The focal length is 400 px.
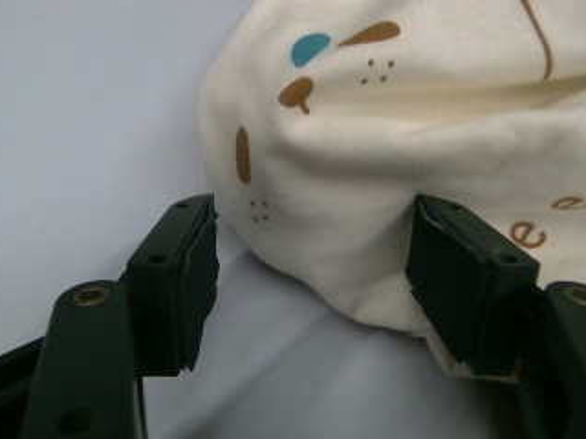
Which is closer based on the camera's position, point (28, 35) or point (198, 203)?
point (198, 203)

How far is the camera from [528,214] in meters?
0.095

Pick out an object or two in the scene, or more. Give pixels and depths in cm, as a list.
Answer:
- cloth (411,117): 9.2 cm

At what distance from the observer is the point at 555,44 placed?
8.6 cm

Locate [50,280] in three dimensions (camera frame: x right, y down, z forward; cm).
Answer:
(-6.5, 1.6, 10.4)

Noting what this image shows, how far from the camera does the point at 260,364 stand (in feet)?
0.344

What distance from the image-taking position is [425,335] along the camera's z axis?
0.103 meters

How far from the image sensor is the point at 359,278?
0.100 m

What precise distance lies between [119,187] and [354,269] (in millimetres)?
76

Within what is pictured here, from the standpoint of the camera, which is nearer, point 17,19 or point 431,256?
point 431,256

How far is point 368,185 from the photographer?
93mm

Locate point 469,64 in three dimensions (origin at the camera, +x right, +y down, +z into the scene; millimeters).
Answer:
(39, -34, 87)

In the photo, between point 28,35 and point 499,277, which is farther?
point 28,35

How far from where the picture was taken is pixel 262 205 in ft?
0.327

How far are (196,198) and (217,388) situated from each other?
48 millimetres

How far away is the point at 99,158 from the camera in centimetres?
12.7

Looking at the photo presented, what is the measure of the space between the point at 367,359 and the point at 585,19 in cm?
9.7
